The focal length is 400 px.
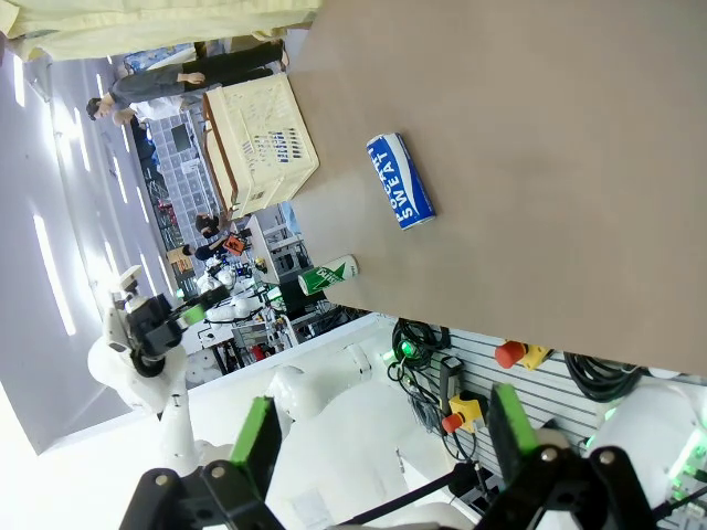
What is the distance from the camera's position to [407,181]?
0.507 m

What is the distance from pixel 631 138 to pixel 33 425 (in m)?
2.419

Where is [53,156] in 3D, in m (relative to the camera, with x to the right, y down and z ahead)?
(-2.554, -0.985, 2.555)

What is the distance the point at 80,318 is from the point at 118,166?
236.1cm

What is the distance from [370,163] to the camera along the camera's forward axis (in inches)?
25.23

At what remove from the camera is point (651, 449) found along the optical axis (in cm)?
33.3

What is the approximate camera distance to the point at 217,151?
843mm

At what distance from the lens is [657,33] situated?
0.181 meters

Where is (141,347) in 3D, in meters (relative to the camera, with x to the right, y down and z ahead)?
(-0.352, 0.119, 0.578)

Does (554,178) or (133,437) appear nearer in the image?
(554,178)

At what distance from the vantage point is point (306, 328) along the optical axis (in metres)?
3.297

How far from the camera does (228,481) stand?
0.100 metres

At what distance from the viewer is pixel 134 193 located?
14.099 ft

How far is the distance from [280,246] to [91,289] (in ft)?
5.322

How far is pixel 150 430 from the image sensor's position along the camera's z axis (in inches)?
60.03

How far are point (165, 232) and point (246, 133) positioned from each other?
424.3cm

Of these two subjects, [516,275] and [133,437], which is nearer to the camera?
[516,275]

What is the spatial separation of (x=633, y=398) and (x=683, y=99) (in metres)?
0.366

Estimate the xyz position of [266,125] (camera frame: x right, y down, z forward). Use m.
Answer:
(-0.196, -0.316, 0.798)

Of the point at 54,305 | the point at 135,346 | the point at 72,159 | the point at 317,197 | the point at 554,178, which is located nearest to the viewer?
the point at 554,178

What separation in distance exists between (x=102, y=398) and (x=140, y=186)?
2.937m

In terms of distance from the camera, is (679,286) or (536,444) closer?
(536,444)

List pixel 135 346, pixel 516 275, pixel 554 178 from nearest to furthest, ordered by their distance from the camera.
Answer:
pixel 554 178
pixel 516 275
pixel 135 346
